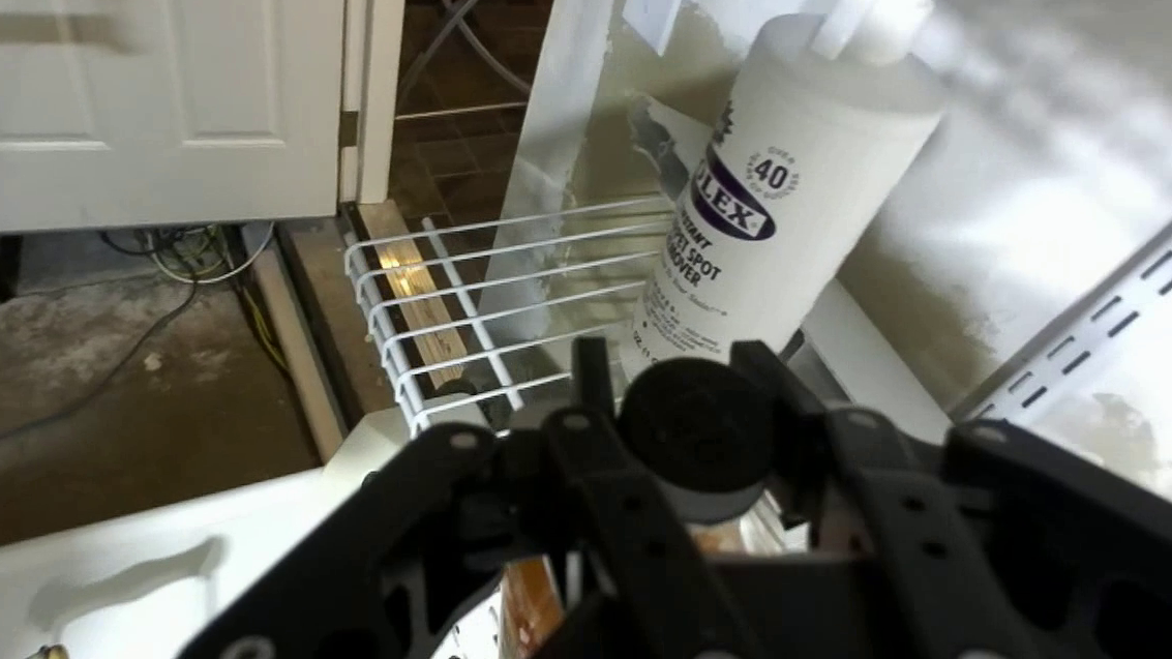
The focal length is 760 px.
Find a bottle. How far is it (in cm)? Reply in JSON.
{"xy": [835, 107], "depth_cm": 28.1}
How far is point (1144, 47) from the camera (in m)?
0.347
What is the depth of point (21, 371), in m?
1.585
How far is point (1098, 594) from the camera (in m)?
0.102
